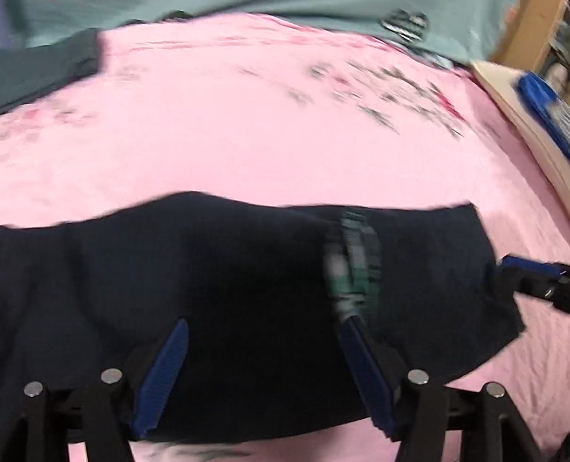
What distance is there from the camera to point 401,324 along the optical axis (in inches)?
6.88

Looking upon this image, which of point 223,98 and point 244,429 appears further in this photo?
point 223,98

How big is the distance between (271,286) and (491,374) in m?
0.208

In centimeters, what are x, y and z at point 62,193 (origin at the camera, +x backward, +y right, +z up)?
(-20.4, -20.2, 3.8)

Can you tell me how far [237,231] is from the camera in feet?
0.567

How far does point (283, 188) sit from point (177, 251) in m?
0.117

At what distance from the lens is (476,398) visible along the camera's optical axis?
0.213 feet

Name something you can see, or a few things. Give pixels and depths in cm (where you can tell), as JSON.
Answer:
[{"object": "folded dark teal garment", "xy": [34, 76]}, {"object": "dark navy pants", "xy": [194, 314], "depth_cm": 15.1}, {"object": "pink bedsheet", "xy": [263, 136], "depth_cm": 28.4}, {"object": "green patterned strip", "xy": [351, 267]}]

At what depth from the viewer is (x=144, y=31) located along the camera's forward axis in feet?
1.183

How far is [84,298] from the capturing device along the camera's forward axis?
0.449 feet

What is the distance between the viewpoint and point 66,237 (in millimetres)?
149

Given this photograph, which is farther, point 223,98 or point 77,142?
point 223,98

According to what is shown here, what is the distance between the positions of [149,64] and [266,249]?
1.148 ft

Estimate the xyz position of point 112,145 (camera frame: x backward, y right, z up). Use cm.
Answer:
(-24.4, -17.2, 8.9)

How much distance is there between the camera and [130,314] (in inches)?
5.62

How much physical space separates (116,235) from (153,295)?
5.1cm

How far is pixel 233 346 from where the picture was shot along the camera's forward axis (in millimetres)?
148

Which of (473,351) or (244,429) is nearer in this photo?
(244,429)
